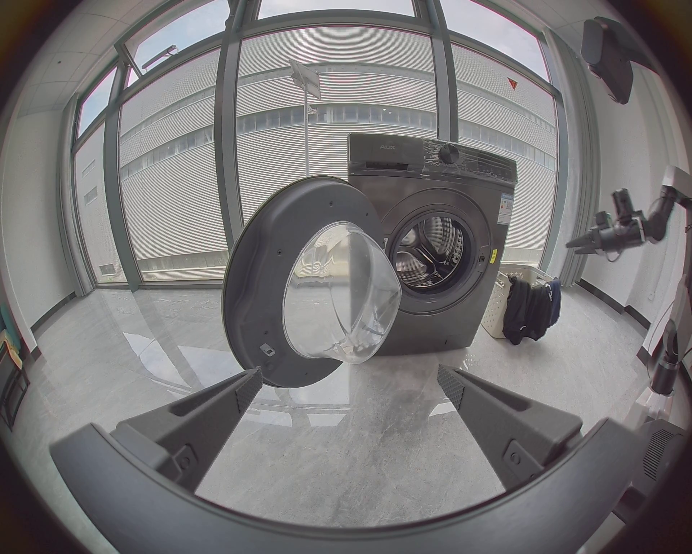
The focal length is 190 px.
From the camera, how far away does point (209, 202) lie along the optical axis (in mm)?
1154

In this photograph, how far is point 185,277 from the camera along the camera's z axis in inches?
55.45

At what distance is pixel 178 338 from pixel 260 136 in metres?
1.380

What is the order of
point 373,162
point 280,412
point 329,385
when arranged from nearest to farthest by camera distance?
point 373,162 → point 280,412 → point 329,385

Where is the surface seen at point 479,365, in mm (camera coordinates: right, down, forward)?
(607, 403, 685)

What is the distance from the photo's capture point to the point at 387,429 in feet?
1.643

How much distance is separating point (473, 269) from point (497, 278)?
13.73 inches

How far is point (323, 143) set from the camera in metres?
1.053

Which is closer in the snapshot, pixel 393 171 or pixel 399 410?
pixel 393 171

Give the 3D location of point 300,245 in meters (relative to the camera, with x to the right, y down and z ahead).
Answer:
(-0.069, -0.048, 0.280)

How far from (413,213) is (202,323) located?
4.240 ft

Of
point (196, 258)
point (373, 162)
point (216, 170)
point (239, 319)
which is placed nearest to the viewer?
point (239, 319)

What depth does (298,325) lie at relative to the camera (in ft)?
0.994

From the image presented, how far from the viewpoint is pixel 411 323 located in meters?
0.704

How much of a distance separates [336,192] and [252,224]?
15.9cm

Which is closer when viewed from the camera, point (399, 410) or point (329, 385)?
point (399, 410)

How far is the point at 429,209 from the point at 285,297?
1.606 feet

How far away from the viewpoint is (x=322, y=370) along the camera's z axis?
0.404 meters

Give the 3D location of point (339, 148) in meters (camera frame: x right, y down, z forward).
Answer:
(-0.040, -0.831, 1.069)

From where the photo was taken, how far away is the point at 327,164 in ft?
3.657

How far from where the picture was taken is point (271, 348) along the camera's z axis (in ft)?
0.870

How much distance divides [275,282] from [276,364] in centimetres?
14.5
